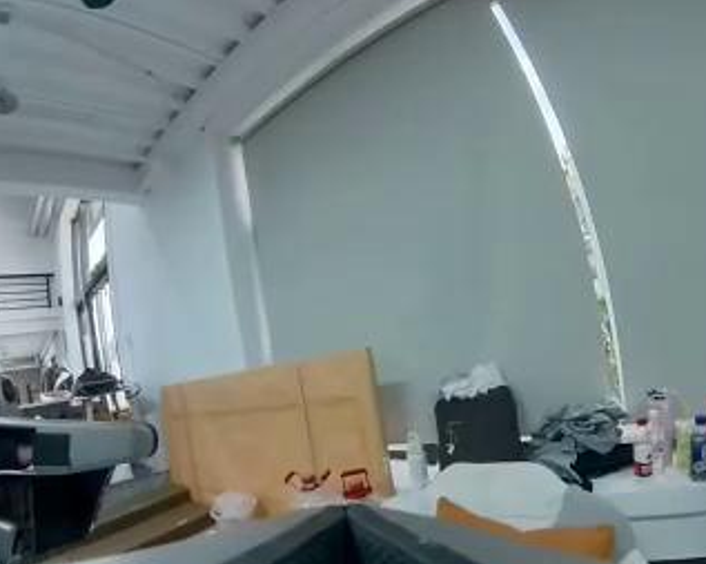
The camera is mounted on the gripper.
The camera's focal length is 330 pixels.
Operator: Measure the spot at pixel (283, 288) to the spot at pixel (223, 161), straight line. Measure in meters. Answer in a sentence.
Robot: The spot at pixel (283, 288) and the spot at pixel (223, 161) sit about 0.96 m from each other.
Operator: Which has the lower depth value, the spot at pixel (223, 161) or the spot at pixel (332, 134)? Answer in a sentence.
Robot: Between the spot at pixel (223, 161) and the spot at pixel (332, 134), the one that comes first in depth is the spot at pixel (332, 134).
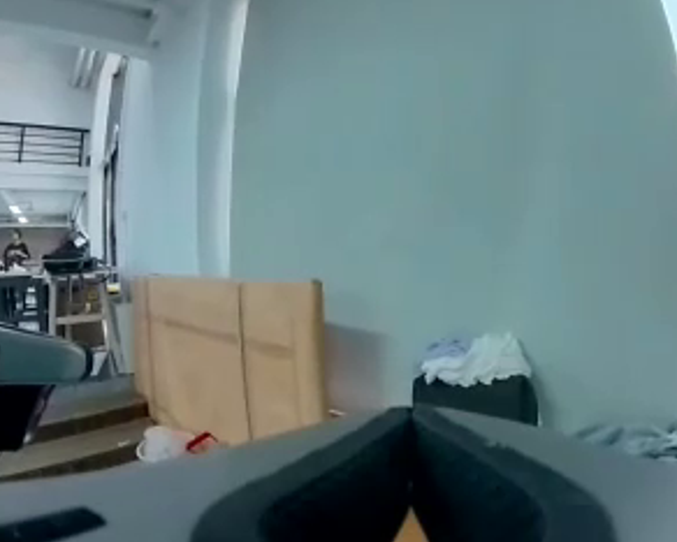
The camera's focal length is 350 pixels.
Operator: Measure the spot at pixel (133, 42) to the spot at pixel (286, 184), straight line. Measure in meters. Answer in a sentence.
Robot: The spot at pixel (133, 42) and the spot at pixel (286, 184) sit about 1.98 m from each other.
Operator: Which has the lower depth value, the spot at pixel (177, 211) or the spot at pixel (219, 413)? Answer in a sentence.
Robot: Between the spot at pixel (177, 211) and the spot at pixel (219, 413), the one that comes first in depth is the spot at pixel (219, 413).
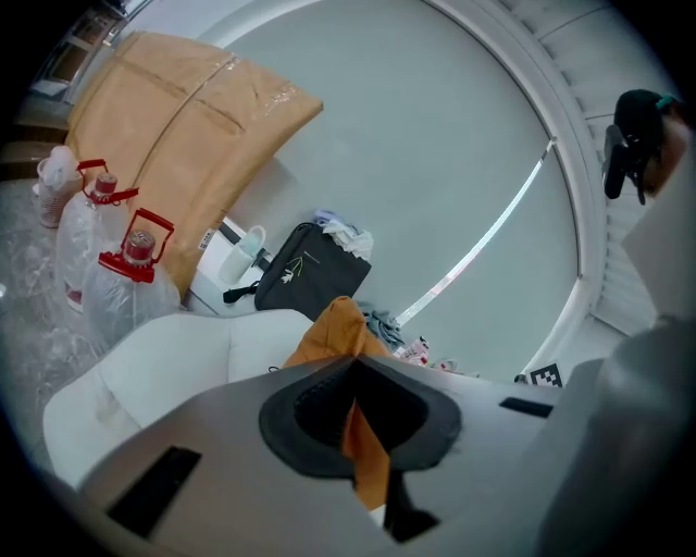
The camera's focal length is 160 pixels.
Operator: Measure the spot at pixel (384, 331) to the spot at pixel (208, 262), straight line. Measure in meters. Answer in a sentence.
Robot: The spot at pixel (384, 331) and the spot at pixel (208, 262) sit about 0.76 m from each other.
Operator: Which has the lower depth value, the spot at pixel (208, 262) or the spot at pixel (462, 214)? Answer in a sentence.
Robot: Between the spot at pixel (208, 262) and the spot at pixel (462, 214), the one that comes first in depth is the spot at pixel (208, 262).
